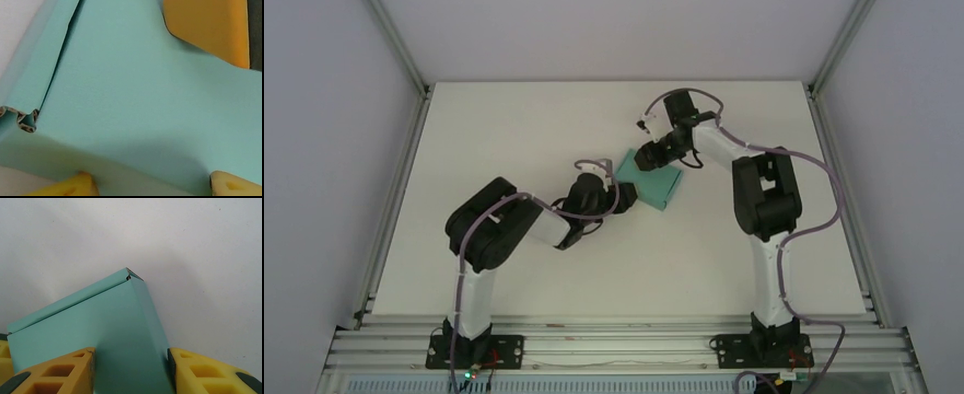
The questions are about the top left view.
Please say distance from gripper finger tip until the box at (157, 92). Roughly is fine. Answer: 0.03 metres.
